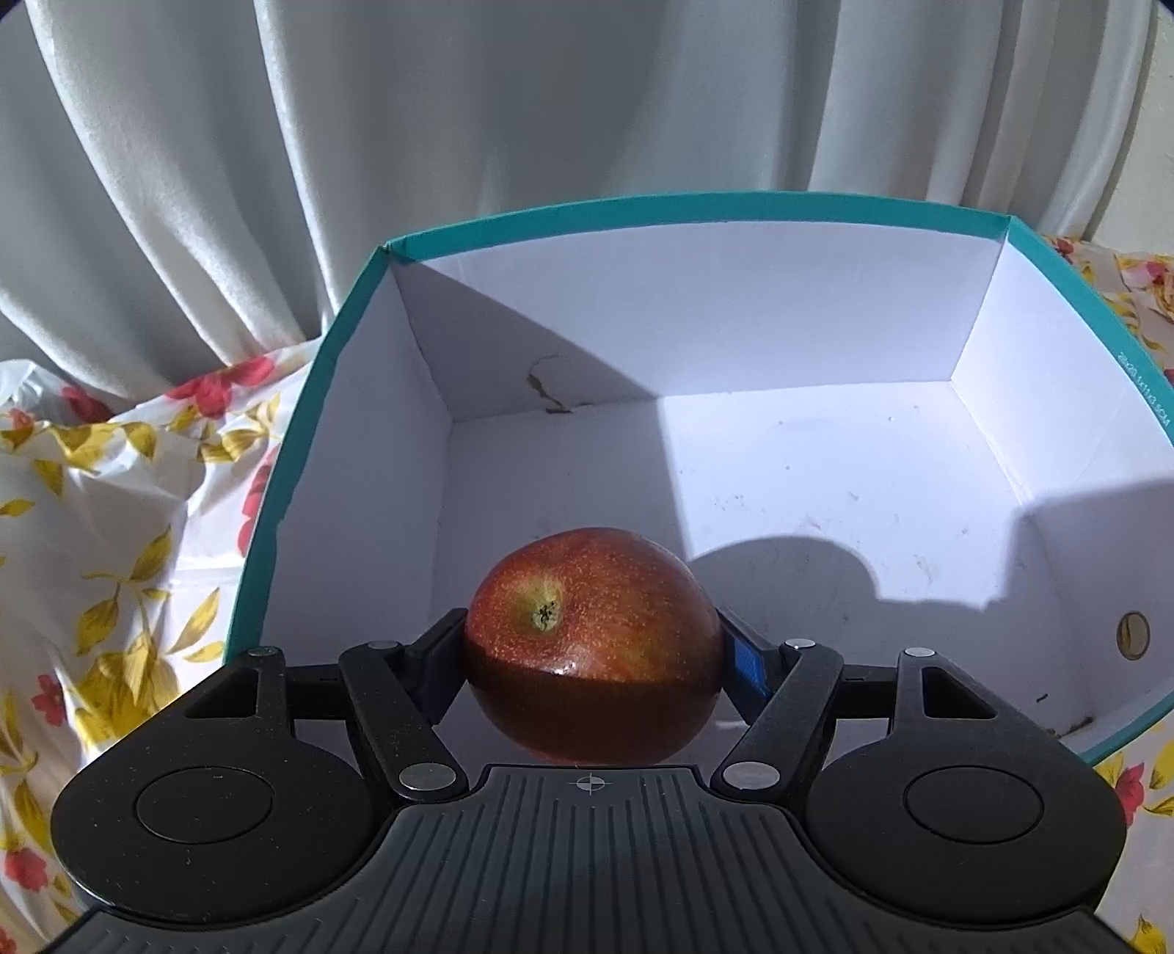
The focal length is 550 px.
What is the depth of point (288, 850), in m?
0.044
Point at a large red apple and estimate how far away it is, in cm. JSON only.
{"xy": [593, 637], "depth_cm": 10.7}
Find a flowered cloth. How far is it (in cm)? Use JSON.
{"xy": [128, 518], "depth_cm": 23.7}
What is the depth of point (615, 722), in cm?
10.5
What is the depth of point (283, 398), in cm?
28.5
